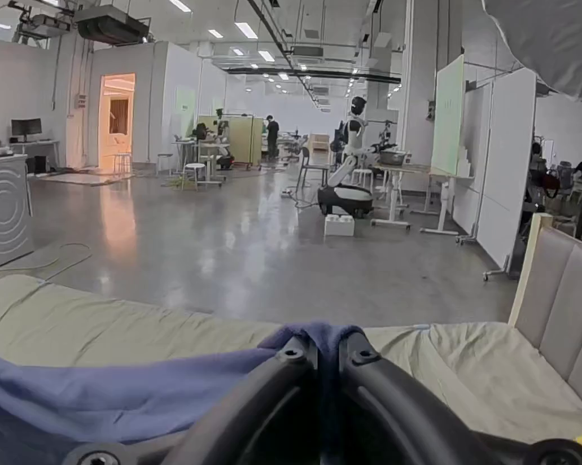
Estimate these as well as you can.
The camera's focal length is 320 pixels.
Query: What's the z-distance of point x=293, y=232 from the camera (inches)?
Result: 138.7 in.
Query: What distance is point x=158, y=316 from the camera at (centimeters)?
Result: 95.9 cm.
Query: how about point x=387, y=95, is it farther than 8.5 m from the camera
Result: No.
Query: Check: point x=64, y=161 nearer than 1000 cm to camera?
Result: Yes.
